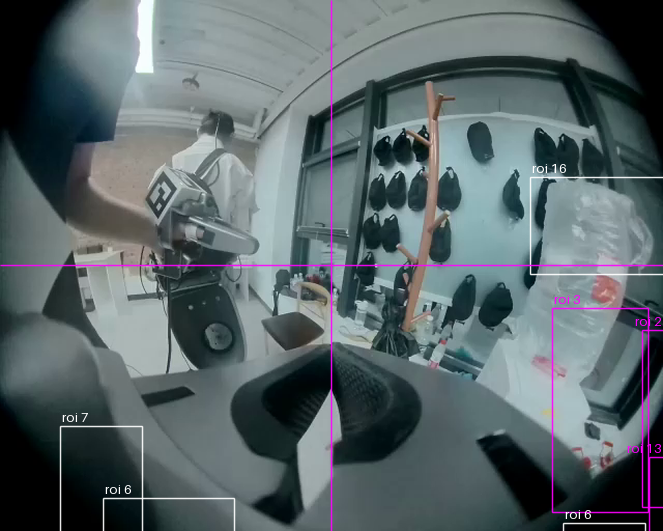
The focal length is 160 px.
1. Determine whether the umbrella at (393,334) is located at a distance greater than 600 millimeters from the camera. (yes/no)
No
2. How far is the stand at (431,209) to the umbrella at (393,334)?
420 millimeters
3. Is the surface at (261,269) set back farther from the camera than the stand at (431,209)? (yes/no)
Yes
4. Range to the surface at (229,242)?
190 millimeters
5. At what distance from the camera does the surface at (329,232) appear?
1456 millimeters
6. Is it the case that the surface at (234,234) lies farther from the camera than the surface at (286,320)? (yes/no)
No
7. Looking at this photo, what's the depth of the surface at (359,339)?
1043 millimeters
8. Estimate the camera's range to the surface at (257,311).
1903 millimeters
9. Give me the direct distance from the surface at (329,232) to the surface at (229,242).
1302 millimeters
